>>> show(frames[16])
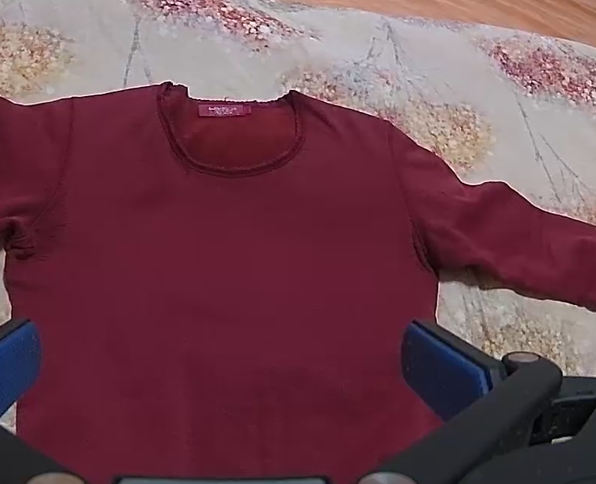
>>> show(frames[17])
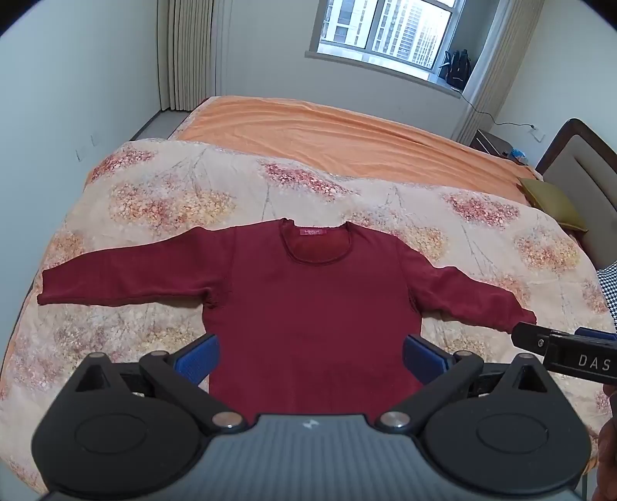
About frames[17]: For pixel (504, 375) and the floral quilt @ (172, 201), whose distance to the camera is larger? floral quilt @ (172, 201)
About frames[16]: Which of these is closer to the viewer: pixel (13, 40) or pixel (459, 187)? pixel (13, 40)
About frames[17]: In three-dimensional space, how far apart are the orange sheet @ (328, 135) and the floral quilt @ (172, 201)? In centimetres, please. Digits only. 82.7
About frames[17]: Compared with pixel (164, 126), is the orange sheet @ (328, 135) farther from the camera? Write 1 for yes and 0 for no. 0
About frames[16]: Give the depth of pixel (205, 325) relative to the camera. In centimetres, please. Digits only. 49.0
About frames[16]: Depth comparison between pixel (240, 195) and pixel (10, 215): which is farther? pixel (240, 195)
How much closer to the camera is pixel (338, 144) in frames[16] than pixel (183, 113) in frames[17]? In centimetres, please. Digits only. 160.1
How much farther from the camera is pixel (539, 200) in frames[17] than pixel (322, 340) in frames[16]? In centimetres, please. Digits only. 66.0
